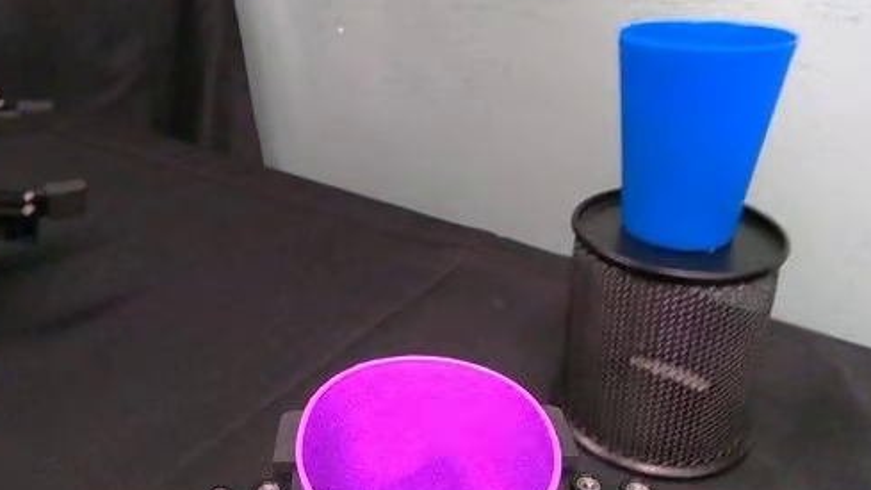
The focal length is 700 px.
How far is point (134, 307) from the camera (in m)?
0.428
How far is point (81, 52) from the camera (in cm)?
82.2
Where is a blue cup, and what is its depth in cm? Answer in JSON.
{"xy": [700, 132], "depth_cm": 25.2}
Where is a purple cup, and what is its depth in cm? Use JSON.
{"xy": [428, 473], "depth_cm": 16.8}
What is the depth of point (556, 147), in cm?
79.1
